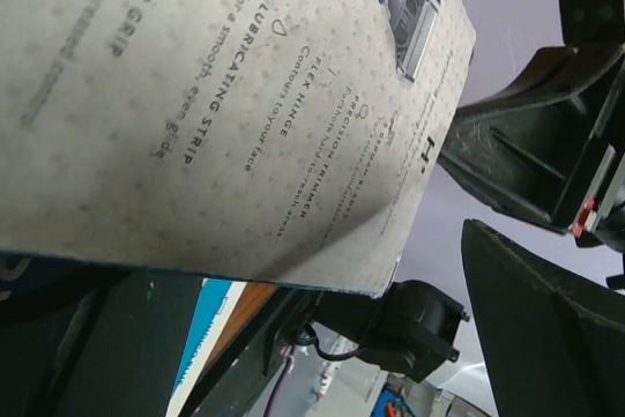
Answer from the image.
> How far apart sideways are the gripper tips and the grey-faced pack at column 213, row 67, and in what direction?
About 0.7 in left.
